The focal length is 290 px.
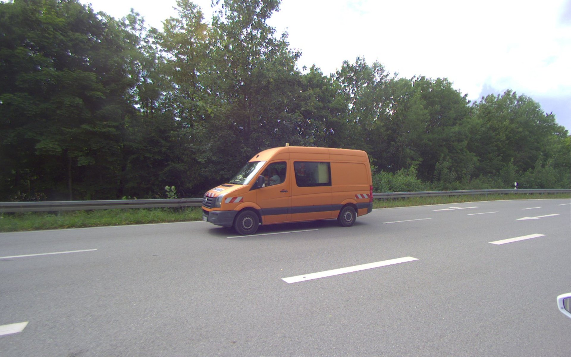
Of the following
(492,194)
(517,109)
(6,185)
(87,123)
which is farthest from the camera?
(517,109)

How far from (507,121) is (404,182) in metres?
26.2

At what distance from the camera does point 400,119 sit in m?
30.4

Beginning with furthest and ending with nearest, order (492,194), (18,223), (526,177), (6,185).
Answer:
(526,177) > (492,194) > (6,185) > (18,223)

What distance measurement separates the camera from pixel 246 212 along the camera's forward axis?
879cm

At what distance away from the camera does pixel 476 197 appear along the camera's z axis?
22.1 metres

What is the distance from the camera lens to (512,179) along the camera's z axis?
2563 cm

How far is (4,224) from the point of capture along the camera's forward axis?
8498 mm

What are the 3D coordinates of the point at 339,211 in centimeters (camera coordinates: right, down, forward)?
(175, 101, 991)

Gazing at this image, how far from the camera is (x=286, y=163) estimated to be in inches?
349

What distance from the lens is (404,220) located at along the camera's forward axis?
11.3m

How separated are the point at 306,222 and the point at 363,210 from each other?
2.13m

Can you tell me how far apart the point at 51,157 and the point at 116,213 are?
338 inches

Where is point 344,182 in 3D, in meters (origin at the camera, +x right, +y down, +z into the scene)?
(1.96, 0.07, 10.08)

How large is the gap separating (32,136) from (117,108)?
385cm

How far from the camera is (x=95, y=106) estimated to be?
55.1ft

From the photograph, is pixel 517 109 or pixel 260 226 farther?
pixel 517 109

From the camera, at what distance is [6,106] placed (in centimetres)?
1375

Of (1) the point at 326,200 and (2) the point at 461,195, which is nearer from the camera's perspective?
(1) the point at 326,200

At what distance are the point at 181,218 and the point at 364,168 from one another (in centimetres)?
695

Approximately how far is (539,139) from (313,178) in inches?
1965

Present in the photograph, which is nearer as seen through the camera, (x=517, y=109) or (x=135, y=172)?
(x=135, y=172)

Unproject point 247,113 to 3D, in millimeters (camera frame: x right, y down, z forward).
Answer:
(-1888, -3050, 13772)
